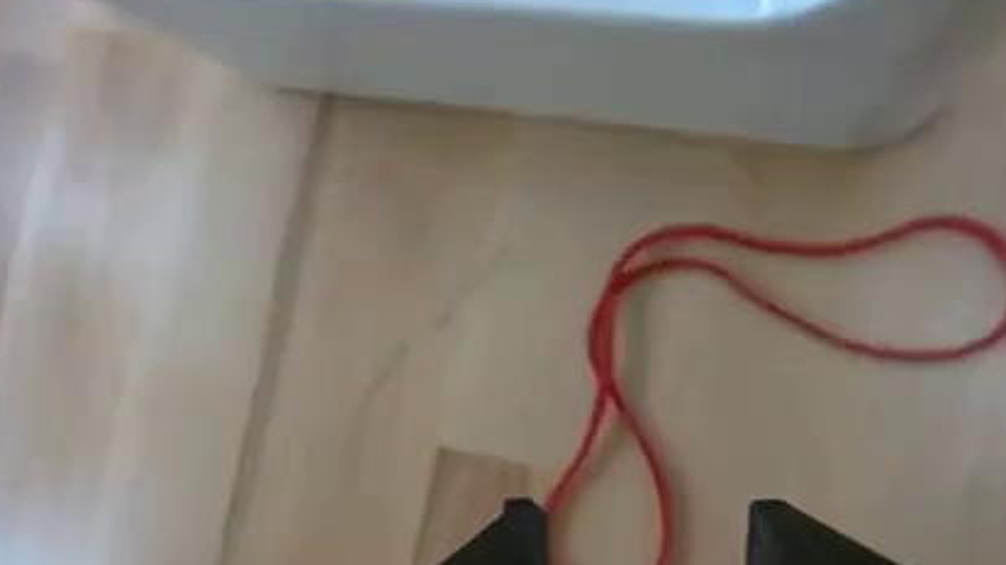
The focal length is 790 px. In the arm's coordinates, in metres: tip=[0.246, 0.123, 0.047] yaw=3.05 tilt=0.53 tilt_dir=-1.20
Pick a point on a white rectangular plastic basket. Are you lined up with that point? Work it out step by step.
White rectangular plastic basket: pixel (522, 20)
Going straight down, the gripper lands at: (698, 517)
Error right in the image ~ -0.018 m
Error up in the image ~ 0.079 m
Image right, in the arm's axes = (cos(yaw), sin(yaw)) = (cos(3.05), sin(3.05)) = (-0.996, 0.091)
Image up, in the arm's axes = (-sin(yaw), cos(yaw)) = (-0.091, -0.996)
Move = error right * image right + error up * image up = -0.018 * (-0.996, 0.091) + 0.079 * (-0.091, -0.996) = (0.011, -0.080) m
Target = tip + move = (0.246, 0.123) + (0.011, -0.080) = (0.257, 0.043) m
Length of the move = sqrt(0.011**2 + (-0.080)**2) = 0.081 m
Lined up (within 0.02 m)? 0.081 >= 0.02, so no
